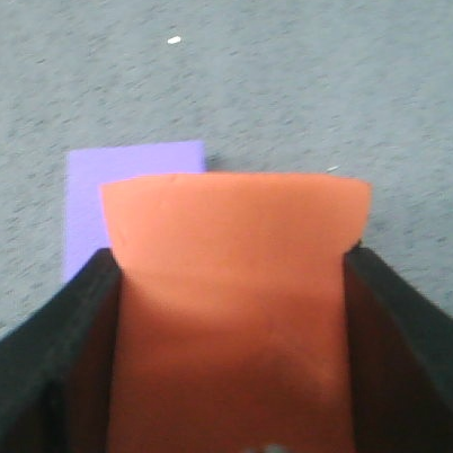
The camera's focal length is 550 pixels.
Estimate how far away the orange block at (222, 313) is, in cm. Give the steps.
Real size ≈ 4.3 cm
Endpoints: (120, 313), (344, 313)
Size in the image = 344 − 120 = 224 px
Distance from the camera = focal length × real size / size in the image = 550 × 4.3 / 224 = 10.6 cm
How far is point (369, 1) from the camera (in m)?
0.362
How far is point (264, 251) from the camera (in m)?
0.108
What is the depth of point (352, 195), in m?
0.114
